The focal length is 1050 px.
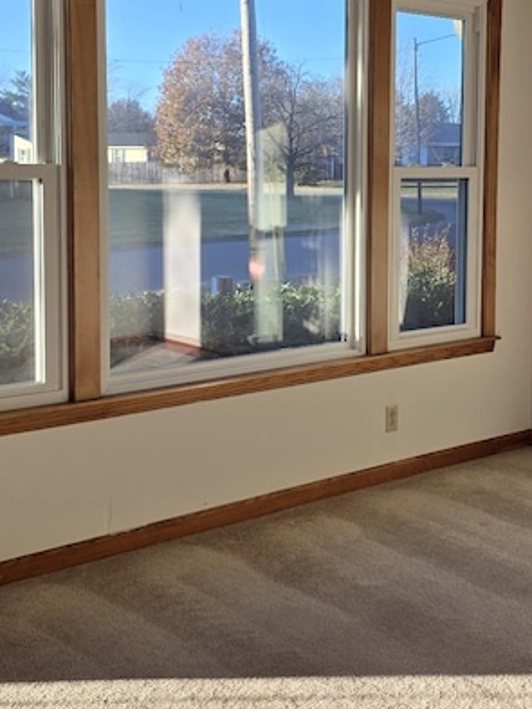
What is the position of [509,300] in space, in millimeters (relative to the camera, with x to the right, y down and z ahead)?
(1205, -267, 5122)

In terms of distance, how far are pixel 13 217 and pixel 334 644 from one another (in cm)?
176

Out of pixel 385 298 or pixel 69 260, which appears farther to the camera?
pixel 385 298

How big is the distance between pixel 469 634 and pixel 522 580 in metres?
0.47

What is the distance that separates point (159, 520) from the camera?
159 inches

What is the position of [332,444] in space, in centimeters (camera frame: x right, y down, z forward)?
(29, 38, 452)

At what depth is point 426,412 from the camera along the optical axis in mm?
4845

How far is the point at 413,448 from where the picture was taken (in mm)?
4826

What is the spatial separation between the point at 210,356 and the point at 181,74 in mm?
1105

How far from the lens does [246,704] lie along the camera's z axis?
113 inches

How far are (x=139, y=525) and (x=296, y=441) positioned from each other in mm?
769

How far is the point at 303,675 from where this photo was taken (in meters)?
3.02

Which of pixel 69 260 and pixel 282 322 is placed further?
pixel 282 322

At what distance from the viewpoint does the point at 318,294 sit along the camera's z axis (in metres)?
4.52

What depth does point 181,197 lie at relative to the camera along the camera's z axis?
4035mm

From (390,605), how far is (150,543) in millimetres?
996

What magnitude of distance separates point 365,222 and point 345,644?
6.48ft

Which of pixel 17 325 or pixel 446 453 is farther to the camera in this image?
pixel 446 453

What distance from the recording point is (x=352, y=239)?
4.58 m

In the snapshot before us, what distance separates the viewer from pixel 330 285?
456 centimetres

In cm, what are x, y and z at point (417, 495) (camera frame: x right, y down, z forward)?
(65, 60, 454)
